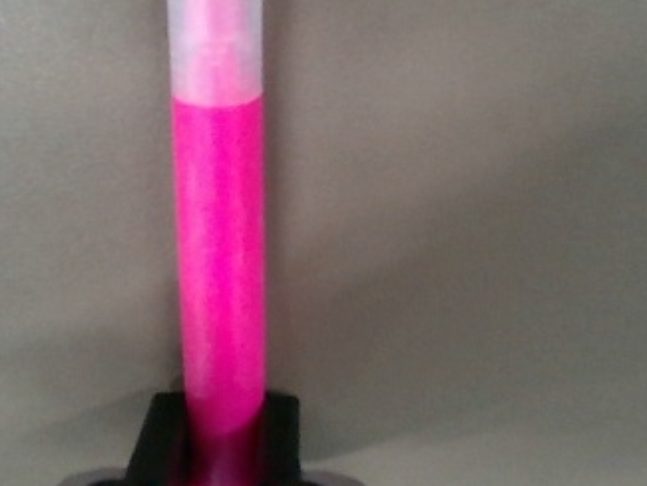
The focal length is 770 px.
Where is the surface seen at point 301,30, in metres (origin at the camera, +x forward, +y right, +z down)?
(0.132, -0.004, -0.037)

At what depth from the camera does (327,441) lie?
0.556ft

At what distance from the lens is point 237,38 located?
0.12 m

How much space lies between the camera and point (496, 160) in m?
0.14

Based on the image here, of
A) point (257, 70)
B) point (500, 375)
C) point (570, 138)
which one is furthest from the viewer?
point (500, 375)

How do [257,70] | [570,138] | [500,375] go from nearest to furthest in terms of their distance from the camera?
1. [257,70]
2. [570,138]
3. [500,375]

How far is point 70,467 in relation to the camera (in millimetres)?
169

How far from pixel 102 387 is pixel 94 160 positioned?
0.05 meters

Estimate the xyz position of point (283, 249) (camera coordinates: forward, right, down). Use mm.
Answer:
(150, -8, 1)

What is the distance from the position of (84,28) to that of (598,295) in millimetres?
111

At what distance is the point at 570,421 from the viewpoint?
17.0 centimetres

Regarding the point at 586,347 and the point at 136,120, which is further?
the point at 586,347

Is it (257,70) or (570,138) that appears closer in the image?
(257,70)

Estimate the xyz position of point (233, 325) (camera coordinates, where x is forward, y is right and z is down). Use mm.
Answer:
(136, -16, 14)

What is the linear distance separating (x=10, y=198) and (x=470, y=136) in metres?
0.09

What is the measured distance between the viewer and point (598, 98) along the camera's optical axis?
14.1cm

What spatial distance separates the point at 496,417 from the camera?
169mm

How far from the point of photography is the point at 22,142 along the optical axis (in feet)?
0.45

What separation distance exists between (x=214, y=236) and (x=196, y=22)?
0.04 metres

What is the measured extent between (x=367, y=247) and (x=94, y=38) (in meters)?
0.06

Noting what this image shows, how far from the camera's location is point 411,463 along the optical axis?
0.567 feet

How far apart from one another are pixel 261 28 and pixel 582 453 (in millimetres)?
114

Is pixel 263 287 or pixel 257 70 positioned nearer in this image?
pixel 257 70
